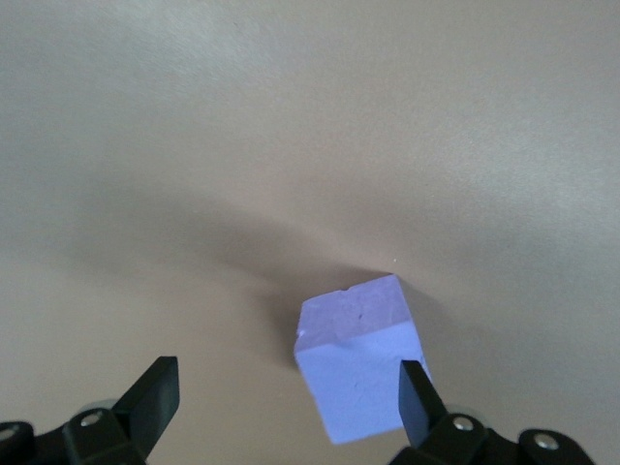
### How far to the side of the end effector does the purple block lie?
1.2 inches to the right

### What is the projected distance from the fingertips to the purple block along the approach direction?
about 0.8 inches

